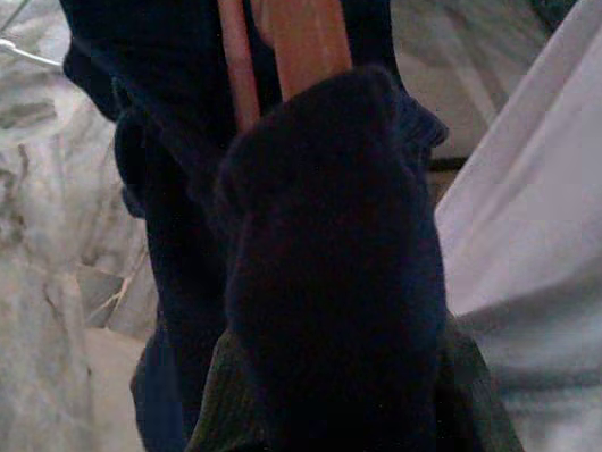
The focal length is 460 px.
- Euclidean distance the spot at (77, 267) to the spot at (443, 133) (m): 0.83
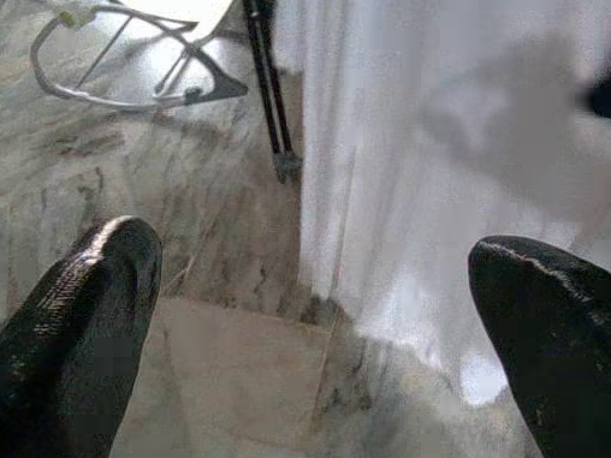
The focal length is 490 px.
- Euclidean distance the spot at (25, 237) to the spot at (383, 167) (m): 0.88
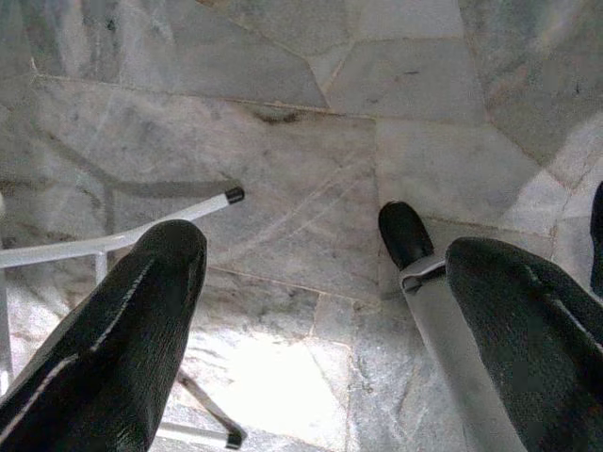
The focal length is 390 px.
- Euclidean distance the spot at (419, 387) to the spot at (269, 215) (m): 0.40
